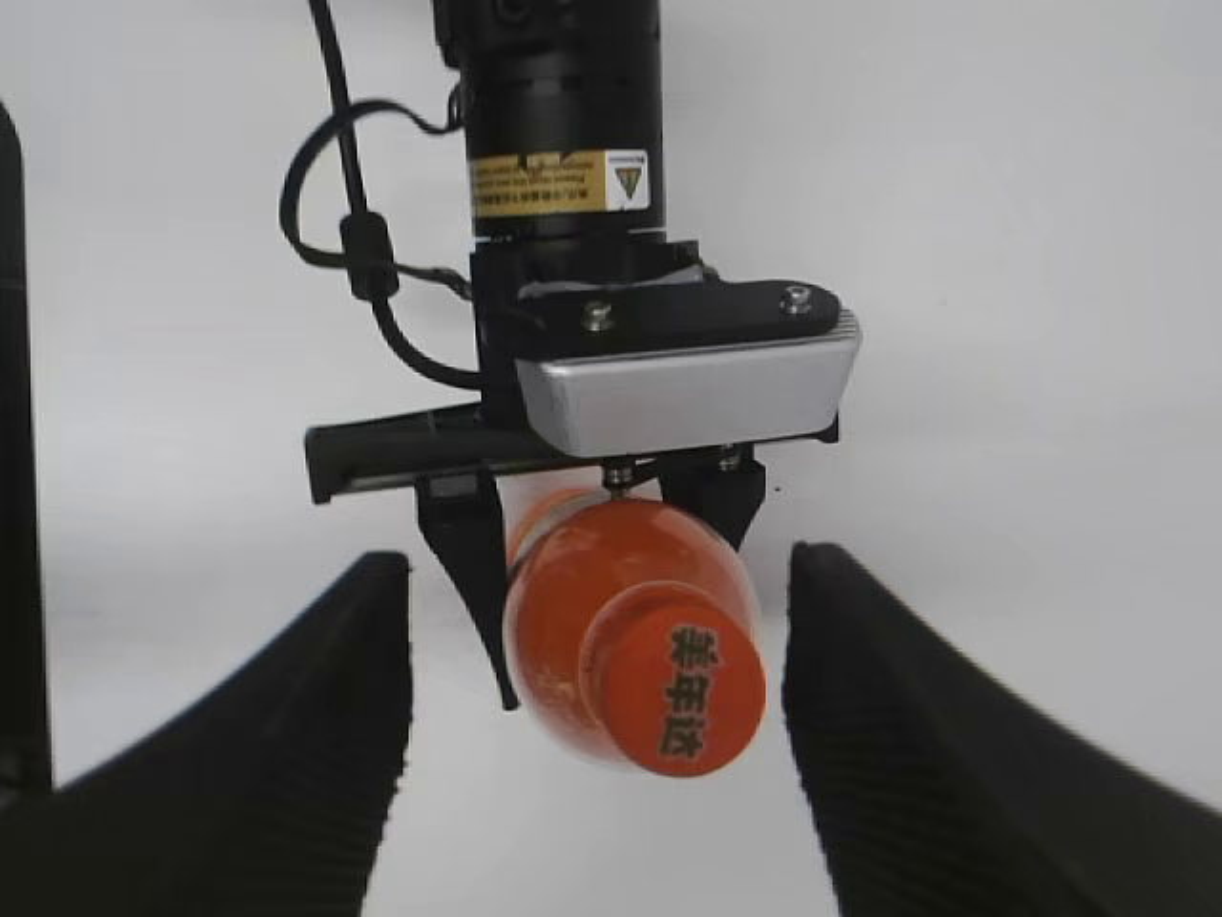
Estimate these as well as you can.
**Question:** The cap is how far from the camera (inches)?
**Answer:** 6.1 in

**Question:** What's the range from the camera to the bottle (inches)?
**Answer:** 6.5 in

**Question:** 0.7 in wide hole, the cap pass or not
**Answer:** No

